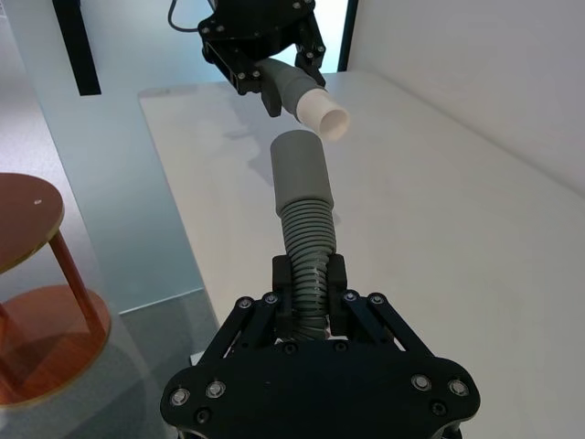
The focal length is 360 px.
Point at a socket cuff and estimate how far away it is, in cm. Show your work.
Position in the image: (300, 168)
Endpoints: (273, 175), (326, 166)
Span in pixels = sqrt((326 - 273)^2 + (175 - 166)^2) = 54 px
True span ≈ 2.8 cm
Distance from the camera = focal length * true span / span in pixels = 360 * 2.8 / 54 = 18.7 cm
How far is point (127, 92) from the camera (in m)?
0.774
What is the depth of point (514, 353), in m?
0.292
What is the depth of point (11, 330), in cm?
117.4
